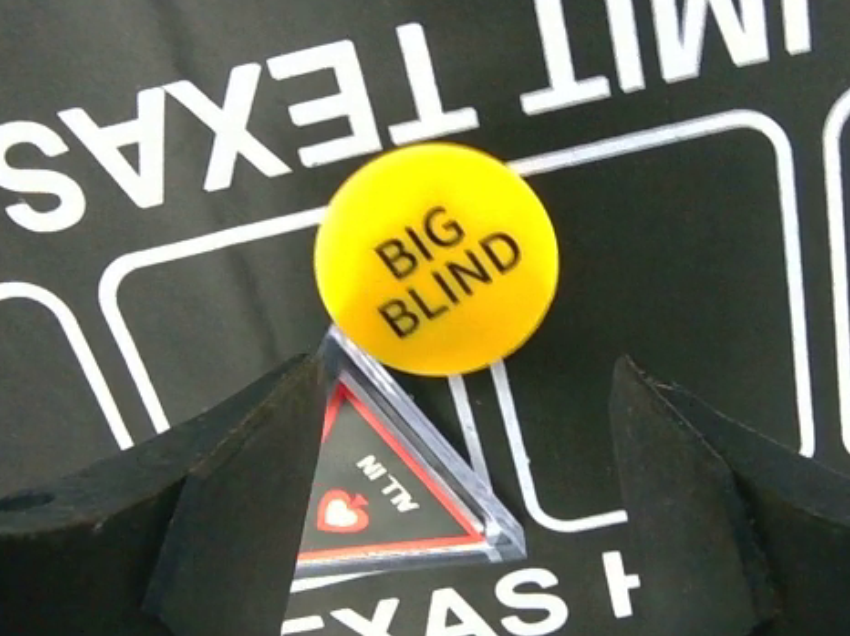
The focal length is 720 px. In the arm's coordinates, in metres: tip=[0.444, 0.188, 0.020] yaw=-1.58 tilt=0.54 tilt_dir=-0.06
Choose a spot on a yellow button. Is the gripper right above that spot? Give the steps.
Yellow button: at (435, 246)
Going straight down, the gripper lands at: (466, 357)
Offset right in the image ~ -0.006 m
Offset up in the image ~ 0.025 m
Image right, in the arm's axes = (cos(yaw), sin(yaw)) = (cos(-1.58), sin(-1.58)) = (-0.009, -1.000)
Image up, in the arm's axes = (-sin(yaw), cos(yaw)) = (1.000, -0.009)
Move = offset right * image right + offset up * image up = -0.006 * (-0.009, -1.000) + 0.025 * (1.000, -0.009) = (0.025, 0.006) m
Target = tip + move = (0.444, 0.188) + (0.025, 0.006) = (0.469, 0.194) m
Length of the move = sqrt(0.025**2 + 0.006**2) = 0.026 m
Lined up (within 0.02 m)? 0.026 >= 0.02, so no
